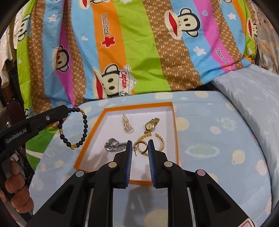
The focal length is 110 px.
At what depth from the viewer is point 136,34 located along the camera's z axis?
403 mm

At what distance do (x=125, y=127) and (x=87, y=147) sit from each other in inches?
4.39

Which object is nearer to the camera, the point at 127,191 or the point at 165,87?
the point at 127,191

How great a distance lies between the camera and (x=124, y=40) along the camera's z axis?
41.8cm

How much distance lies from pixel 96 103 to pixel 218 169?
46.8 cm

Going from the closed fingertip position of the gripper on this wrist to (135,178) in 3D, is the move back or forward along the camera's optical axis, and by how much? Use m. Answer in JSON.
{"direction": "forward", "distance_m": 0.047}

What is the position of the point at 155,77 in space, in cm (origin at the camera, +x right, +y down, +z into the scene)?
(6.9, -17.7, 44.8)

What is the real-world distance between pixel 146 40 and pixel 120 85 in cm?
24.4

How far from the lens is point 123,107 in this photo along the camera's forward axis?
0.316 m

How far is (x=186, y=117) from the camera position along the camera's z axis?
10.49 inches

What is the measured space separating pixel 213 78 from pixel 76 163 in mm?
517

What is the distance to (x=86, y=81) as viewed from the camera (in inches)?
19.57

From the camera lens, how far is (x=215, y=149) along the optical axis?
17.8 cm

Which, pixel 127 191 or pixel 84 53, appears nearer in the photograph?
pixel 127 191

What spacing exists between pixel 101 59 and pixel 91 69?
0.229 feet

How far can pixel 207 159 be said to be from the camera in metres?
0.168

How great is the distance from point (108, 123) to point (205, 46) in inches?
21.86

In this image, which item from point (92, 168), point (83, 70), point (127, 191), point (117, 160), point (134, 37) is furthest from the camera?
point (83, 70)

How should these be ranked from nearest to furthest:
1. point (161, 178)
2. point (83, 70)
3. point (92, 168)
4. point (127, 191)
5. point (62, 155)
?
point (161, 178) < point (127, 191) < point (92, 168) < point (62, 155) < point (83, 70)

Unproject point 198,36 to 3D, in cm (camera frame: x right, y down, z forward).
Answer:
(29.0, -40.4, 36.9)

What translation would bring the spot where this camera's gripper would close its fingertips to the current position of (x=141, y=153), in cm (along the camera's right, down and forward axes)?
(0.2, 3.8, 8.7)

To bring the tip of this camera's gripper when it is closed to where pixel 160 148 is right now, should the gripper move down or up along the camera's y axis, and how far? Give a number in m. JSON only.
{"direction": "down", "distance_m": 0.028}

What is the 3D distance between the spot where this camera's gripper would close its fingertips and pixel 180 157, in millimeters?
106

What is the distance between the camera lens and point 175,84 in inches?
16.69

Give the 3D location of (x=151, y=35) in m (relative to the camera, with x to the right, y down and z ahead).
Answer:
(0.052, -0.379, 0.393)

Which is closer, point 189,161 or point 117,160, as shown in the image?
point 117,160

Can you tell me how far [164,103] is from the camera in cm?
28.6
